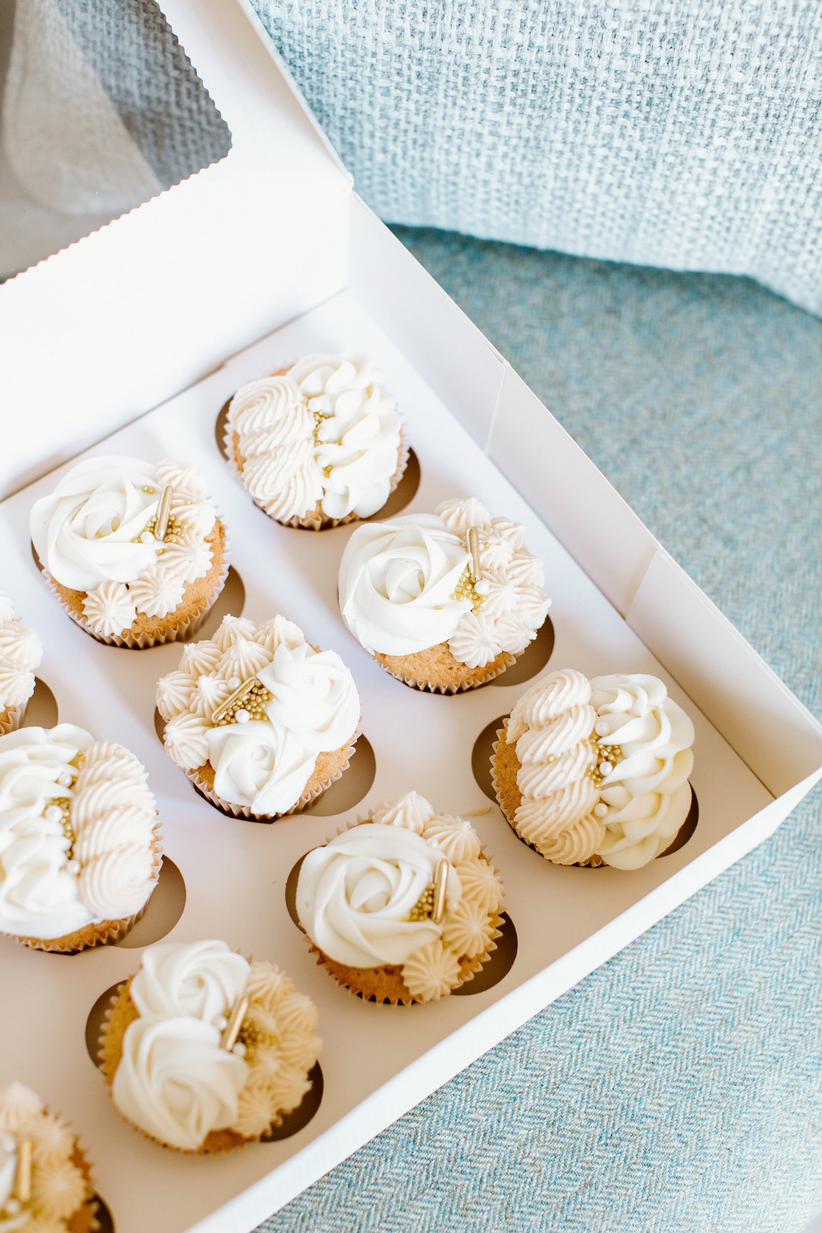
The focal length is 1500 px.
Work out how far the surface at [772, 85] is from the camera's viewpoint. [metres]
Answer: Around 0.588 metres
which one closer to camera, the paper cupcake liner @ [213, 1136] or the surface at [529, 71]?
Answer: The paper cupcake liner @ [213, 1136]
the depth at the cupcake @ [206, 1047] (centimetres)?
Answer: Around 47.7 centimetres
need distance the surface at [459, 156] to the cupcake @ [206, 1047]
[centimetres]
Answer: Around 37.9 centimetres
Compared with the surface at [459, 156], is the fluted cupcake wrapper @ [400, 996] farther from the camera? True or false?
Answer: False
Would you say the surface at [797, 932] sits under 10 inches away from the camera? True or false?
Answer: False
